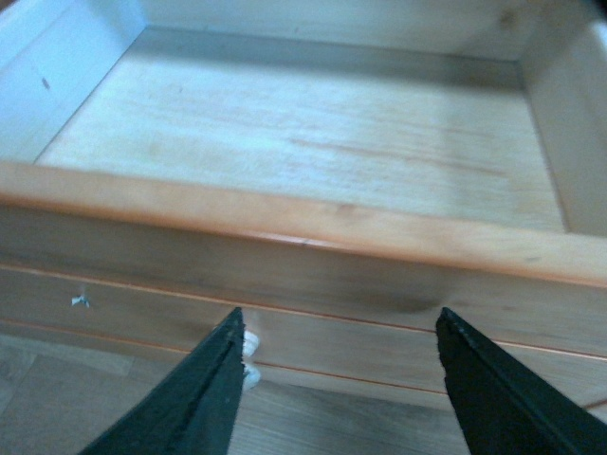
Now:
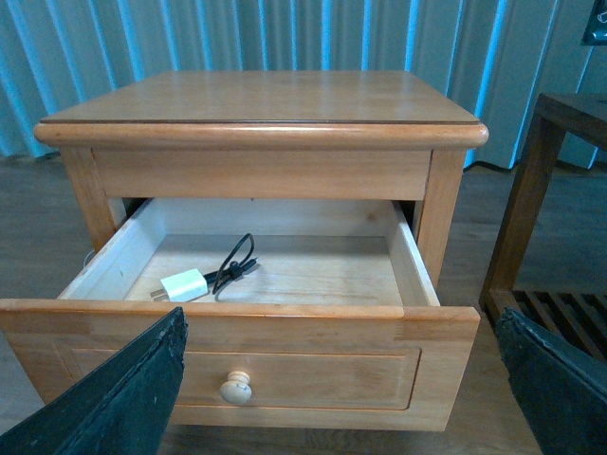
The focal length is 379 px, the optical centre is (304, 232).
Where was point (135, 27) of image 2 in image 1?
out of view
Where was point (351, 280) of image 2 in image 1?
[458, 135]
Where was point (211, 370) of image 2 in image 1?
[176, 317]
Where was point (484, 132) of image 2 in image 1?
out of view
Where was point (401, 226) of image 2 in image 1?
[598, 29]
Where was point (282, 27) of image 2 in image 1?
out of view
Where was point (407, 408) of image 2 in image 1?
hidden
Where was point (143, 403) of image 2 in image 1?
on the gripper
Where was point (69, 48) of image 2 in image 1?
out of view
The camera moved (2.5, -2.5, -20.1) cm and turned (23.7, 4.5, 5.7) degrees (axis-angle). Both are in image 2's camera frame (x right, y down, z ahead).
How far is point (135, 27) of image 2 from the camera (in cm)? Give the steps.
Same point in image 1: out of view, so can't triangulate
Estimated depth ≈ 142.5 cm
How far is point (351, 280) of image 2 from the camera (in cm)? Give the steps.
Same point in image 1: (458, 135)
Lens distortion: small
Corrected for the turn = (458, 135) rotated by (-23.7, -4.5, -5.7) degrees = (419, 282)
Shift in x = 419 − 351 = 68 px
Pixels from centre = 419 − 304 = 115 px
Depth = (focal length × move right − pixels from centre × move ahead) ÷ shift = (379 × 2.5 − 115 × (-20.1)) ÷ 68 = (947.5 − (-2311.5)) ÷ 68 = 3259 ÷ 68 = 47.9 cm
